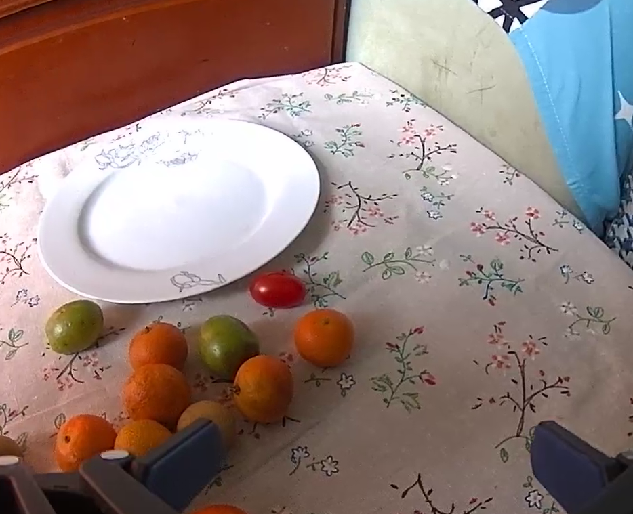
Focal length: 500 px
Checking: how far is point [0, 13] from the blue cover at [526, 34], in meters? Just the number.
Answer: 0.405
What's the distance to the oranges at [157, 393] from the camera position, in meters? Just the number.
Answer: 0.214
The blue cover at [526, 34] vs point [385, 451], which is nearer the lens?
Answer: point [385, 451]
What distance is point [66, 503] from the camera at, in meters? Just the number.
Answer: 0.077
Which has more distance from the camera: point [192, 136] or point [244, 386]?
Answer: point [192, 136]
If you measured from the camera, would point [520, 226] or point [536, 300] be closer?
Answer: point [536, 300]
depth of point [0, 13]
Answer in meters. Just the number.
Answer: 0.313
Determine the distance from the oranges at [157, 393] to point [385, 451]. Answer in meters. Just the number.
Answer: 0.109
